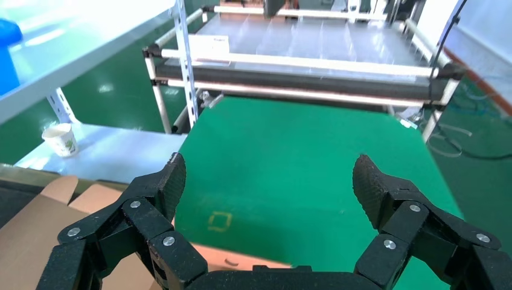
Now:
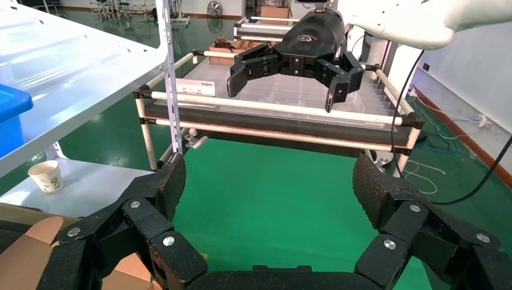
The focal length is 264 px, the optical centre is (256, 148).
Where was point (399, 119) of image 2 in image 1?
[435, 70]
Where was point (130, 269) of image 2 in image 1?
hidden
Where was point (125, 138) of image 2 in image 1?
[138, 105]
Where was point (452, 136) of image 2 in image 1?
[481, 95]
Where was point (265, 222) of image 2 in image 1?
[291, 181]
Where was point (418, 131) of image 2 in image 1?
[456, 83]
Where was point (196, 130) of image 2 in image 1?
[210, 91]
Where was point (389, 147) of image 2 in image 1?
[420, 103]
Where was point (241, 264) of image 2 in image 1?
[268, 225]
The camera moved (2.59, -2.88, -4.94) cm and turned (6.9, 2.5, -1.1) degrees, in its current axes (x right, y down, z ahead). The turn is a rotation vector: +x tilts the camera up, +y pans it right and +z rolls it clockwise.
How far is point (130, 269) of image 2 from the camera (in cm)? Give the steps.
Match in image 1: hidden, so can't triangulate
Estimated depth ~ 41.0 cm
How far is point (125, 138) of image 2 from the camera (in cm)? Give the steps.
Match in image 1: (138, 105)
Lens distortion: small
Without the rotation = (138, 105) rotated by (-6.9, -2.5, 1.1) degrees = (126, 134)
Parallax in y = 134 - 138 = -4 px, too small to triangulate
Estimated depth ~ 219.6 cm
